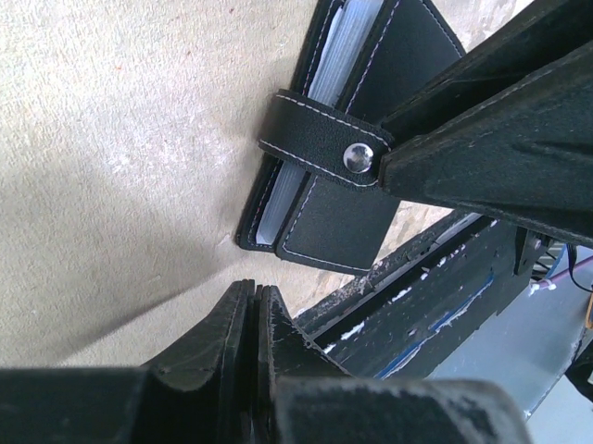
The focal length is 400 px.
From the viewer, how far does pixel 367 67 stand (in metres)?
0.15

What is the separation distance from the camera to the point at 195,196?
0.459 feet

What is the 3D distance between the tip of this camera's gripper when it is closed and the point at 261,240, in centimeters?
2.3

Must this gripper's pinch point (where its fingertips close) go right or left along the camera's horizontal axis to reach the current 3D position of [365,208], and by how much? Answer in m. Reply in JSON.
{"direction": "right", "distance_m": 0.045}

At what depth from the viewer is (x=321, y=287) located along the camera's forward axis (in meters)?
0.21

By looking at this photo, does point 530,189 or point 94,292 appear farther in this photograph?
point 94,292

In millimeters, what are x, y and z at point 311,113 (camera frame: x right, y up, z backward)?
(5, 35, -130)

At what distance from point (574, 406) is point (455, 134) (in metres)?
2.66

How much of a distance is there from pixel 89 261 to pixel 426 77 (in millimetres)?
148

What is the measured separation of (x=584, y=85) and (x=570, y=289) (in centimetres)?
59.6

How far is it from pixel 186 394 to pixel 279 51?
5.03 inches

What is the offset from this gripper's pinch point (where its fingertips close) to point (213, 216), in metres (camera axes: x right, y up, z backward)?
(-0.016, 0.027, -0.001)

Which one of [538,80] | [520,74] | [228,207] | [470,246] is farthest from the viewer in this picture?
[470,246]

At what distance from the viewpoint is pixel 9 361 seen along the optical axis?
117 mm

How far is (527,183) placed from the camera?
0.348 feet

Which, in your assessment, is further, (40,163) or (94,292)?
(94,292)

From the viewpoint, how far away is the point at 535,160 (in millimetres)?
101

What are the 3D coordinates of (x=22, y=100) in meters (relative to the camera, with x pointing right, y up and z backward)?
(-0.069, 0.031, -0.097)

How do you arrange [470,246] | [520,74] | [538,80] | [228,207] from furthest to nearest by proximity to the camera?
[470,246]
[228,207]
[520,74]
[538,80]

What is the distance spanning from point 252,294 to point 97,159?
0.06m

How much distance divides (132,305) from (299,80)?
4.03 inches

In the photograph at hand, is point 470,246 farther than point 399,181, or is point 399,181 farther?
point 470,246

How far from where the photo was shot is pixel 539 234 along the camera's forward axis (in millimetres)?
378

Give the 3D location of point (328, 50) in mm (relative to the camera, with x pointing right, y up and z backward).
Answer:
(11, 63, -146)

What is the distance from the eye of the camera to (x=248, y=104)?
14.1 cm

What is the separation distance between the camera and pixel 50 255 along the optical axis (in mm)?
114

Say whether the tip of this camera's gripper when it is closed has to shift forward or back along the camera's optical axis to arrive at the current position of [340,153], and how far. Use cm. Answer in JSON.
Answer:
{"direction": "back", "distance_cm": 1.8}
